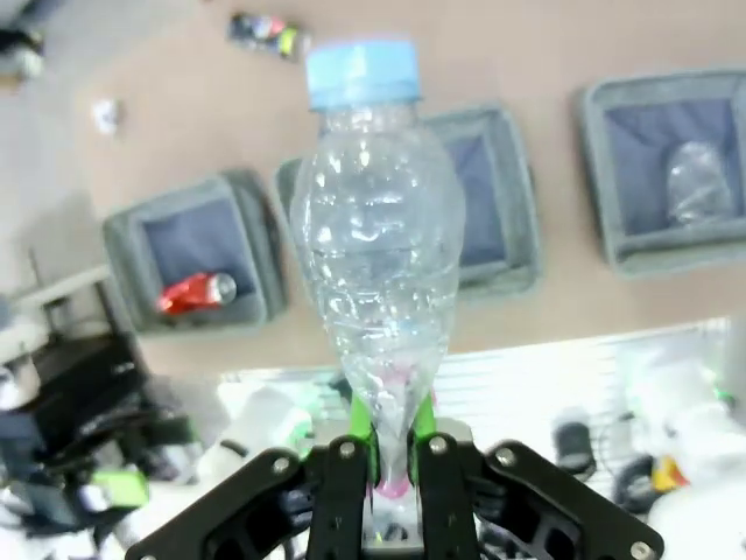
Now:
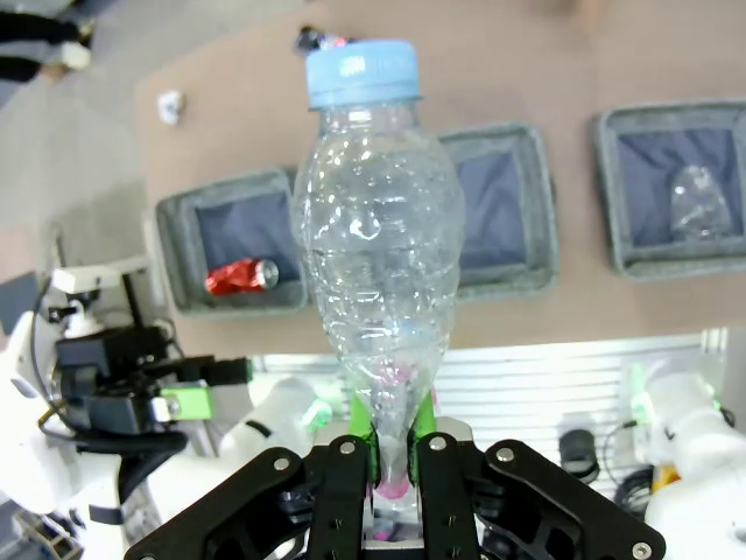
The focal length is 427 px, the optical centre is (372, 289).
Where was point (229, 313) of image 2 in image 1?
[188, 332]
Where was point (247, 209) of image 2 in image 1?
[196, 220]
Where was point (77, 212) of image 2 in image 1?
[44, 223]
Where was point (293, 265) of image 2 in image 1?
[248, 277]
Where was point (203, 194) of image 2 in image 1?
[150, 207]
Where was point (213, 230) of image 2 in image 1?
[164, 244]
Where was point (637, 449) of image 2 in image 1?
[634, 440]
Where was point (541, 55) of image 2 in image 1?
[511, 23]
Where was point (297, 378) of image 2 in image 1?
[271, 387]
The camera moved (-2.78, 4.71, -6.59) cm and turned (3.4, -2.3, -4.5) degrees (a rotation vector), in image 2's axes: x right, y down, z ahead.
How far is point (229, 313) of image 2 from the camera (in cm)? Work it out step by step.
Same point in image 1: (188, 332)
Lens distortion: too large to triangulate
Estimated depth ≈ 68.8 cm
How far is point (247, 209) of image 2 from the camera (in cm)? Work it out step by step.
Same point in image 1: (196, 220)
Lens distortion: too large to triangulate
Estimated depth ≈ 71.2 cm
